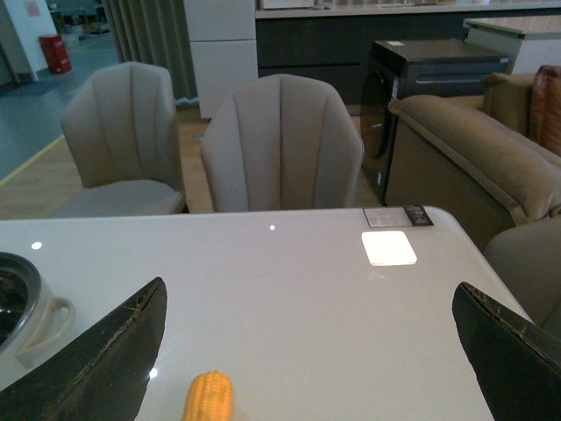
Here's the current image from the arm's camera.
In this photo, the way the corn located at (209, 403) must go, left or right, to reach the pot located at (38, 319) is left.
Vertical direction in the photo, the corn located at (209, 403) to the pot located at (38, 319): up.
